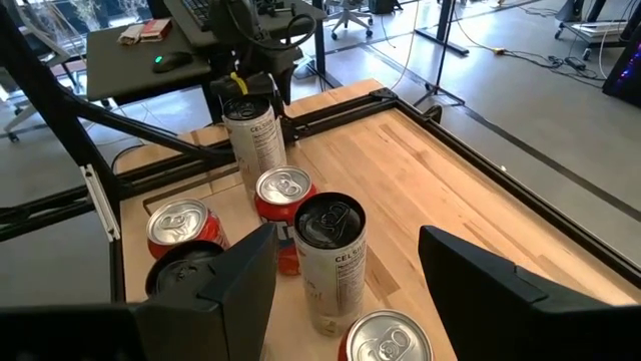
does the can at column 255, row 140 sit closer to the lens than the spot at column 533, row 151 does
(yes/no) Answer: Yes.
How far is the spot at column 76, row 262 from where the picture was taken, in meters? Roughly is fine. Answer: 1.63
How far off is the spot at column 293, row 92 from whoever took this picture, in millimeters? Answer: 2789
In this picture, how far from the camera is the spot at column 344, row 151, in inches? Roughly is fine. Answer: 31
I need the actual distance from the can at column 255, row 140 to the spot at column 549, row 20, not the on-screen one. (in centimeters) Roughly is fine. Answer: 480
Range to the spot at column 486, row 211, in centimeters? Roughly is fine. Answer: 63
